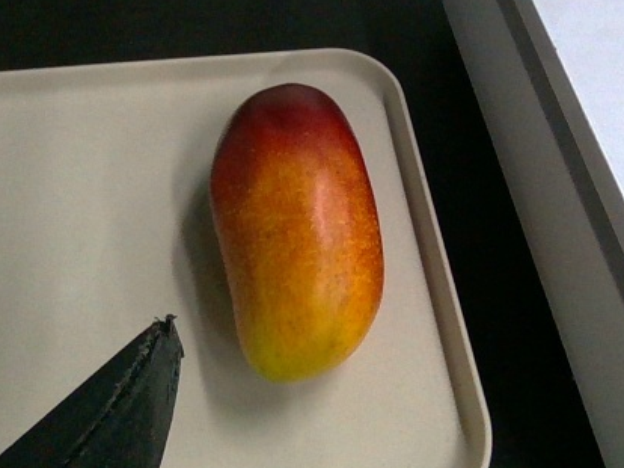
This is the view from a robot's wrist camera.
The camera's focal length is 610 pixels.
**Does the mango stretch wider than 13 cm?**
no

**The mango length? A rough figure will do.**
Somewhere around 11 cm.

